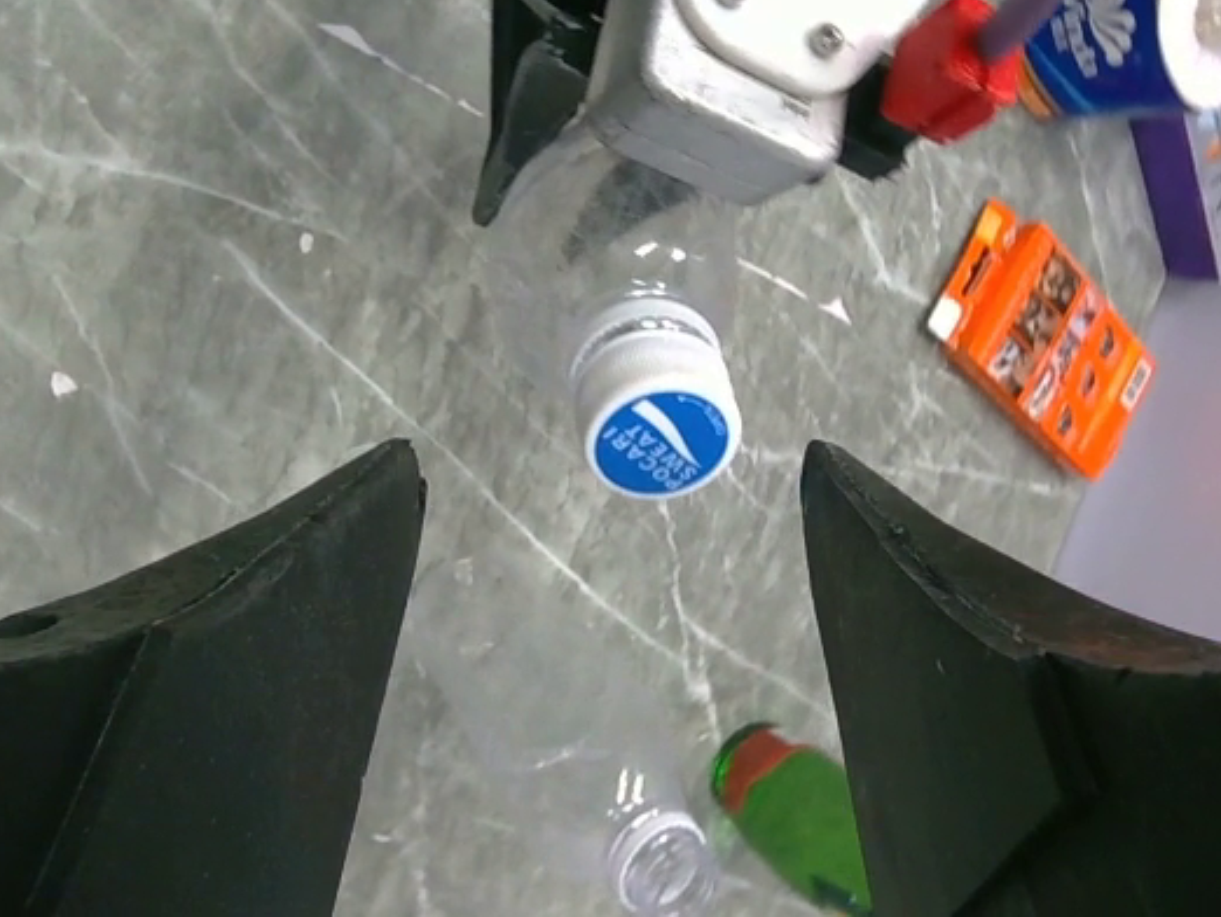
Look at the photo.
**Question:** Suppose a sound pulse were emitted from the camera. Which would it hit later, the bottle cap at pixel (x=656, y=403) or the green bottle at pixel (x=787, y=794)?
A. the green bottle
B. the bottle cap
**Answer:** A

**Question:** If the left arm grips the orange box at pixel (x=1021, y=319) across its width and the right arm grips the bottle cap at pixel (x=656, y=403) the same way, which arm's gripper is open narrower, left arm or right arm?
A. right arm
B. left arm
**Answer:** A

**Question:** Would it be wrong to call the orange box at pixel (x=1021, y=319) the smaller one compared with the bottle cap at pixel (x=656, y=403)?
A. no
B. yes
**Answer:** B

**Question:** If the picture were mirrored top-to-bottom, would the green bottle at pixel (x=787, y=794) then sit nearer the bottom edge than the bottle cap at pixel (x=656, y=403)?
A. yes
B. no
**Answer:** B

